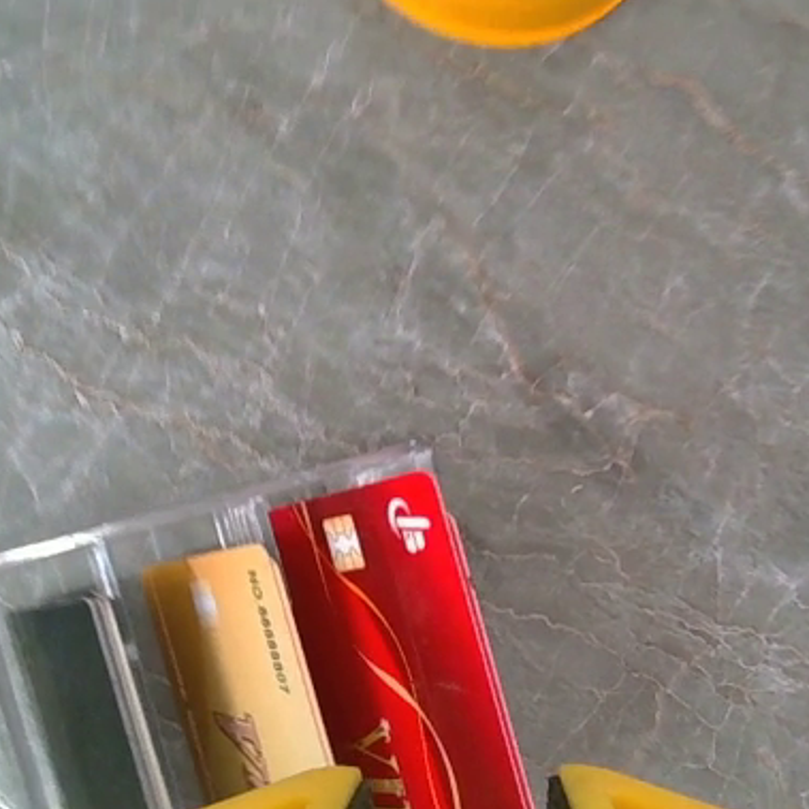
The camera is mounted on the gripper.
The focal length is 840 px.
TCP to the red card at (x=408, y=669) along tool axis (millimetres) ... 63
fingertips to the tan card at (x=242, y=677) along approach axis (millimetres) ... 69
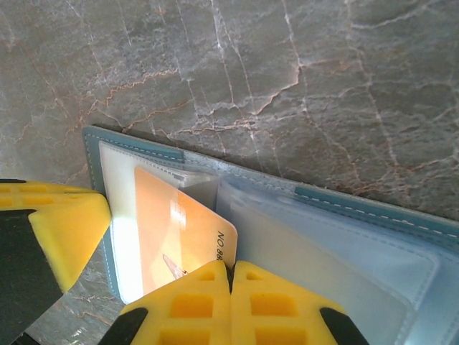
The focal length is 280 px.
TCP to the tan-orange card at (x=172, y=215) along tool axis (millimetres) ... 19
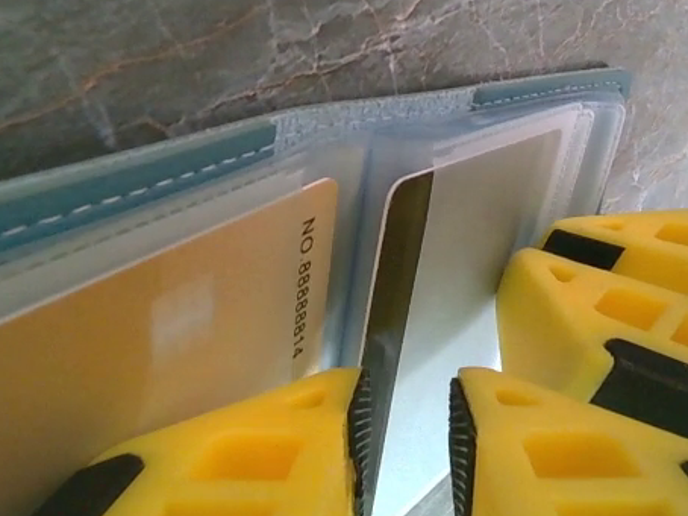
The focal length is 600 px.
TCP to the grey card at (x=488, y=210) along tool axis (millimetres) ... 30
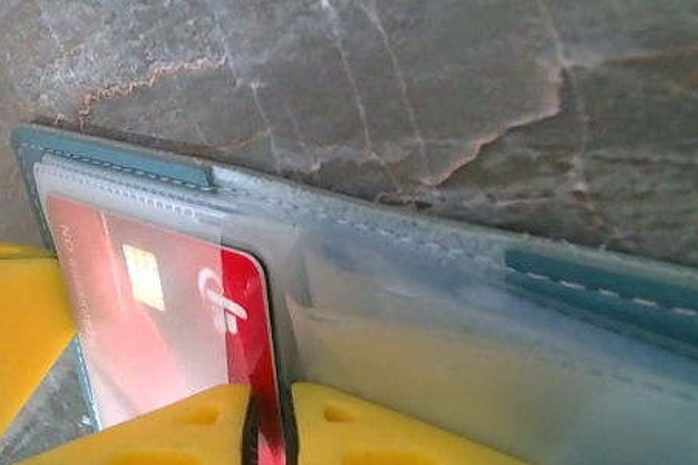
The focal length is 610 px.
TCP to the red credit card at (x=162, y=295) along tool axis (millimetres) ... 18
